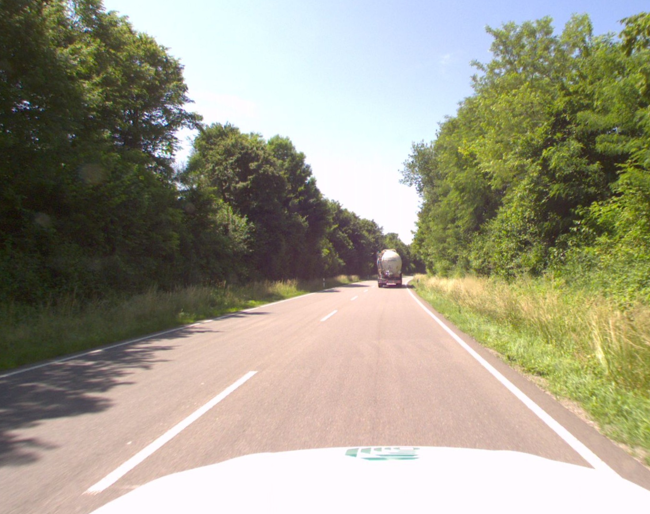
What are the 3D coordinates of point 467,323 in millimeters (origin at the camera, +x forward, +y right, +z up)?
(13201, 4263, -1938)

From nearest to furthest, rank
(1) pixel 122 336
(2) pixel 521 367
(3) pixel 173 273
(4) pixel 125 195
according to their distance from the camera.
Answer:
(2) pixel 521 367, (1) pixel 122 336, (4) pixel 125 195, (3) pixel 173 273

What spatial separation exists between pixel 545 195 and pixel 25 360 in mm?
16589

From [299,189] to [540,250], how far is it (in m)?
37.6

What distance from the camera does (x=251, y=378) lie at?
22.8ft

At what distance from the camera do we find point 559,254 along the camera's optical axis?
626 inches

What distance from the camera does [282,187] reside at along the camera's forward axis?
138 ft

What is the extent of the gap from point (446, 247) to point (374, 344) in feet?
113

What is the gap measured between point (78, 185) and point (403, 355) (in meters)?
18.5

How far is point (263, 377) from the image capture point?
22.7 feet

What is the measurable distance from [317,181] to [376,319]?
147ft

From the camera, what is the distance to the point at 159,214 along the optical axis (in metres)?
26.3

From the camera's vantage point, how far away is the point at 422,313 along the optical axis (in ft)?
55.5

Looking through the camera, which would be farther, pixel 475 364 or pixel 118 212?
pixel 118 212

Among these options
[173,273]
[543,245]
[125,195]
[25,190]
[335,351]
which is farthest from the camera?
[173,273]

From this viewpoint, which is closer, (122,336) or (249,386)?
(249,386)

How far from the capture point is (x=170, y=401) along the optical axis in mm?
5839

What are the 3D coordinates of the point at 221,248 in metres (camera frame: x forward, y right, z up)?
(34.93, -7.35, 0.59)

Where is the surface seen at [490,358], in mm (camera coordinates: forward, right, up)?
(7808, 2942, -1764)

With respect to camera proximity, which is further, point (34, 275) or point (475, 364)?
point (34, 275)

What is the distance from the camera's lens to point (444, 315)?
642 inches

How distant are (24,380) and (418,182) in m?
42.3

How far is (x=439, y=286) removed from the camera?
2800 centimetres
